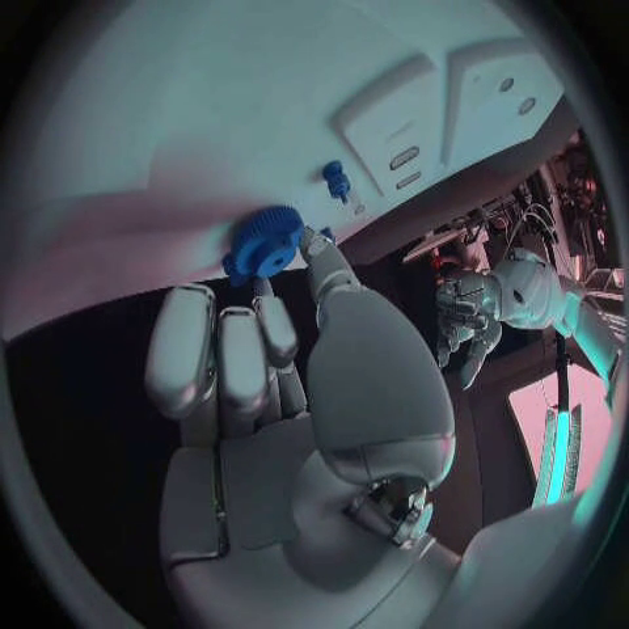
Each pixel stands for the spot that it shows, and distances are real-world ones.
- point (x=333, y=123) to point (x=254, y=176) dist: 0.05 meters
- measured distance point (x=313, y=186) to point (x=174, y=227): 0.09 meters
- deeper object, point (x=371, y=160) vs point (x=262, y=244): point (x=262, y=244)
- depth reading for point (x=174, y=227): 0.08 meters
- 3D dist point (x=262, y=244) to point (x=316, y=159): 0.06 meters
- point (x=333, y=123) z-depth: 0.07 meters
